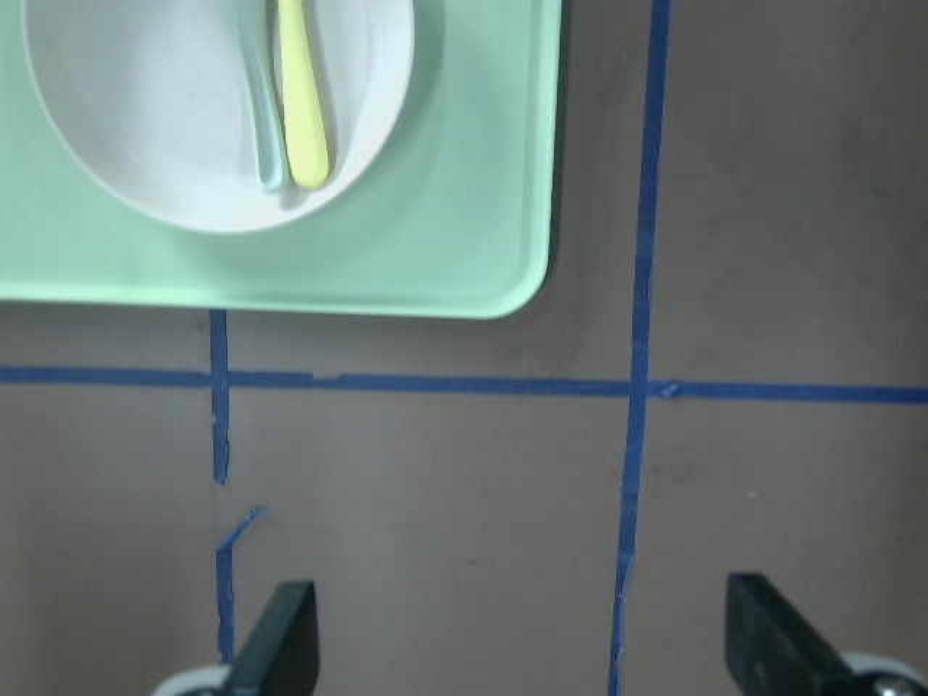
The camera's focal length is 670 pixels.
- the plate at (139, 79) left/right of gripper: left
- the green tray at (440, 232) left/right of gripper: left
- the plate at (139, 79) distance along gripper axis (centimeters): 21.9
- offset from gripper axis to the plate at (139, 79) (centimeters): 19.0 left, then 18.2 up
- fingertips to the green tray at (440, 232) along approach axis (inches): 9.0
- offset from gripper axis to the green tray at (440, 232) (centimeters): 2.9 left, then 10.1 up
